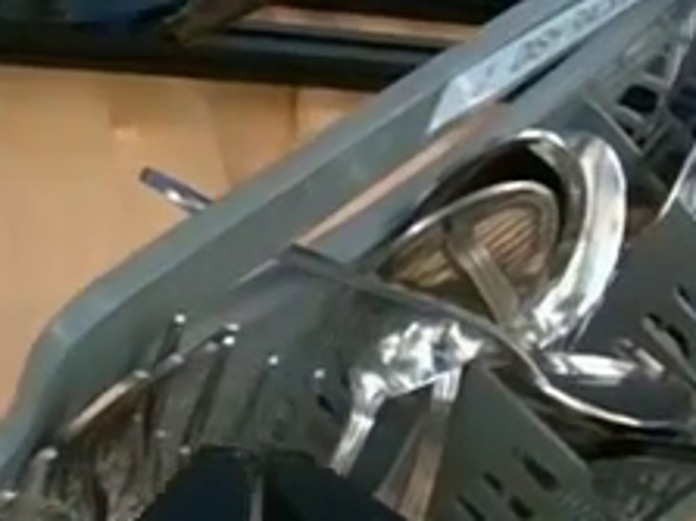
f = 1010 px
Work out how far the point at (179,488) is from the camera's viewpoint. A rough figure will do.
4 inches
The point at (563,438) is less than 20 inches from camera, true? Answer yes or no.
yes
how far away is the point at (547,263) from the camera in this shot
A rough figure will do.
10 inches
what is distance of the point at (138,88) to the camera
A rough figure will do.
17 inches
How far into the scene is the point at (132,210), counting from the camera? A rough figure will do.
16 inches
